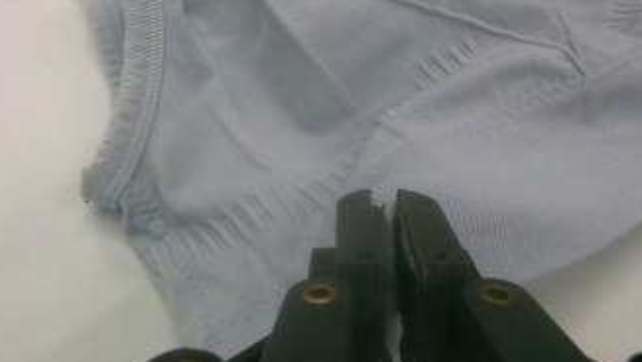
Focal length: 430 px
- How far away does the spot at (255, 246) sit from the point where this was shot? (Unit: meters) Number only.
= 0.147
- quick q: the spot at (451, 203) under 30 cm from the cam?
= Yep
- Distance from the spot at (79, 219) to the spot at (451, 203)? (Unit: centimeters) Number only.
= 13.2
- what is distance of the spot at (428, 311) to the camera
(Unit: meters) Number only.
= 0.076
